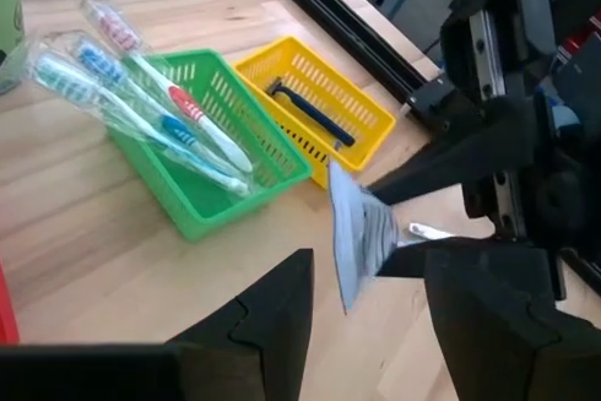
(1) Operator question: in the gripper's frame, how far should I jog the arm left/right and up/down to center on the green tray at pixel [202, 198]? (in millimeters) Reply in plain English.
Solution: The gripper should go 121 millimetres left and 55 millimetres down.
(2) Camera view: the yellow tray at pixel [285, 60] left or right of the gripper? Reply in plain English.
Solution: Left.
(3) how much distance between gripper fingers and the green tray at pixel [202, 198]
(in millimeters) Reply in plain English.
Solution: 251 millimetres away.
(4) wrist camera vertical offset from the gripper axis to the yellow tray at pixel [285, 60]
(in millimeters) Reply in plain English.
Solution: A correction of 51 millimetres up.
